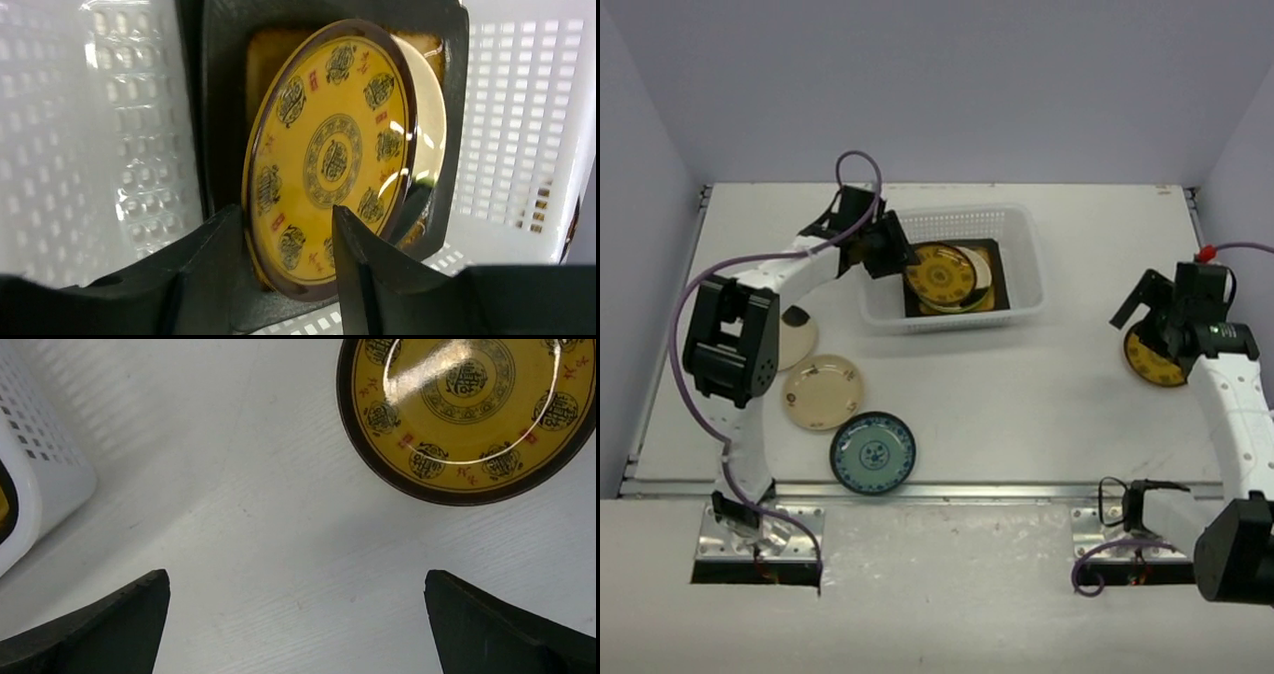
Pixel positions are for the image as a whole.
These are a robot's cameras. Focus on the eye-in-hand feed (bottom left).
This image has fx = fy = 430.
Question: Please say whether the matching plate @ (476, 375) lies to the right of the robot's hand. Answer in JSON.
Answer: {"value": true}

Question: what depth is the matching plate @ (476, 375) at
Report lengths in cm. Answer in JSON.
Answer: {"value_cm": 25.7}

